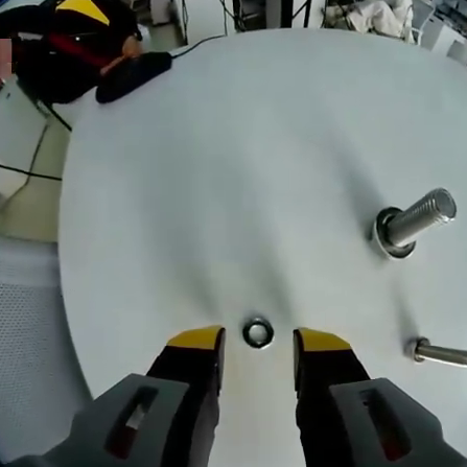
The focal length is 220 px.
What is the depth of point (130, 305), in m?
0.139
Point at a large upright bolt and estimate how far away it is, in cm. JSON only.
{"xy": [414, 222], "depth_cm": 9.8}
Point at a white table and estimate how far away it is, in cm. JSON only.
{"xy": [252, 146], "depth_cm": 17.2}
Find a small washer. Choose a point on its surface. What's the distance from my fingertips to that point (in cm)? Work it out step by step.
Where the fingertips would meet: pixel (255, 335), depth ≈ 12.5 cm
Small washer: pixel (257, 334), depth ≈ 13.1 cm
Forward = object depth − fingertip depth = 13.1 − 12.5 = 0.6 cm
Right of the fingertips ≈ 0.1 cm
Down from the fingertips ≈ 0.2 cm
Distance = √(forward² + right² + down²) = √(0.6² + 0.1² + 0.2²) = 0.6 cm
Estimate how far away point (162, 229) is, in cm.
15.5
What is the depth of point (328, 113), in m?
0.182
